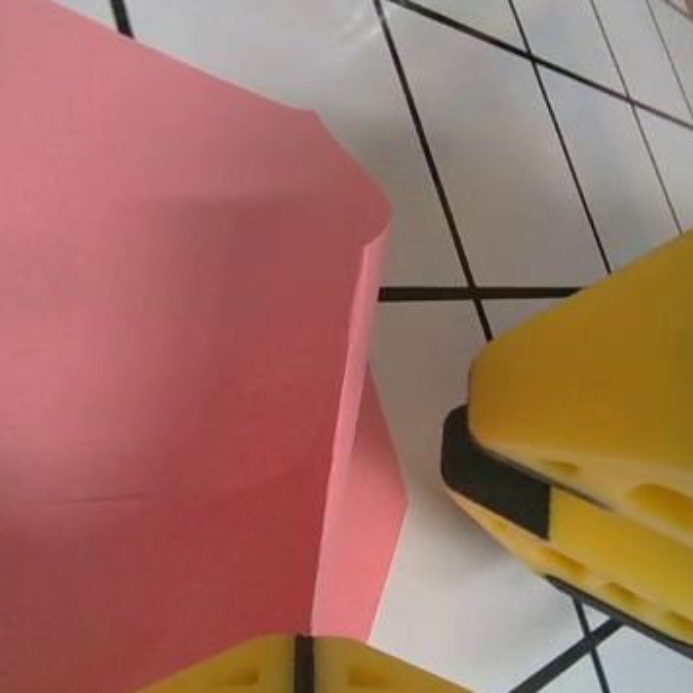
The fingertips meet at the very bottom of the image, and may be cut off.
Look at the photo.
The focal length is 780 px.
* **TCP to the pink paper near (161,235) along tool axis:** 0.08m
* **the pink paper near (161,235) horizontal side vs hand:** left
* **Camera frame vertical offset sign from the gripper's centerline for the pink paper near (161,235):** up
